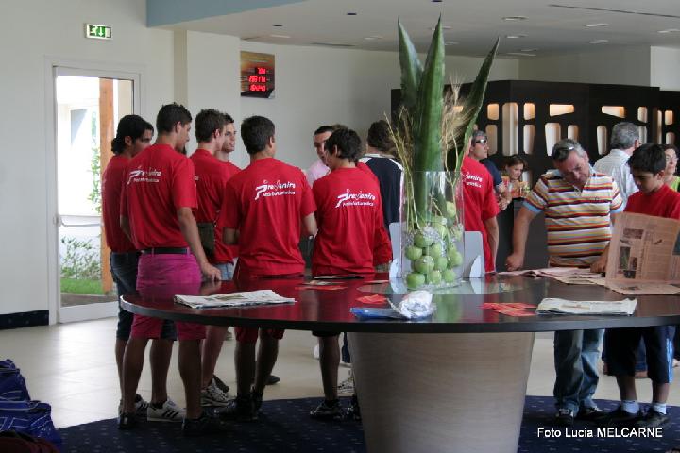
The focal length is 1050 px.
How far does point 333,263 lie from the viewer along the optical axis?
5492 millimetres

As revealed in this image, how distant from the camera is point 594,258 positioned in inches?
220

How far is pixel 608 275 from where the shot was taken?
4414 millimetres

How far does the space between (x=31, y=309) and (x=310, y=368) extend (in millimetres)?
3503

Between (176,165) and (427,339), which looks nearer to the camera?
(427,339)

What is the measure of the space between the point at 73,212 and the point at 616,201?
19.0ft

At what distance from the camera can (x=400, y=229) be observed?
424 cm

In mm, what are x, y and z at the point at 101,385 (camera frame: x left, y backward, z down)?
(1522, -6723, 1016)

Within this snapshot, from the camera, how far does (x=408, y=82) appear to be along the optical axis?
4.32 m

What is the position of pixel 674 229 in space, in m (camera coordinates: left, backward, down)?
(-1.33, -4.18, 0.01)

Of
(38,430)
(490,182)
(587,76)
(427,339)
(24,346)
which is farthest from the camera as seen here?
(587,76)

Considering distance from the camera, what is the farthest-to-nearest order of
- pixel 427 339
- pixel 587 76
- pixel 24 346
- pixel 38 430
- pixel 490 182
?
pixel 587 76, pixel 24 346, pixel 490 182, pixel 38 430, pixel 427 339

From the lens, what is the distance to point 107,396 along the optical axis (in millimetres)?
6363

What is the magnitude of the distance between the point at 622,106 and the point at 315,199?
30.1 feet

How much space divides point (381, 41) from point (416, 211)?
29.2ft

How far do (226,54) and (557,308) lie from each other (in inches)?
323

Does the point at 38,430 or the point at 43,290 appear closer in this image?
the point at 38,430

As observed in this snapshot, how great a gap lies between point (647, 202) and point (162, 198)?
2.43 meters

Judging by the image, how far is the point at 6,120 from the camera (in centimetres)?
923

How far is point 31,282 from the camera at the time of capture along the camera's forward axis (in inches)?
374

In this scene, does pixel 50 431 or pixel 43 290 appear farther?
pixel 43 290

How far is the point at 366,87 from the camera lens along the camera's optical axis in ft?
46.6

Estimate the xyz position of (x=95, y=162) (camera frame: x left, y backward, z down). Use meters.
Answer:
(2.33, -10.06, -0.61)
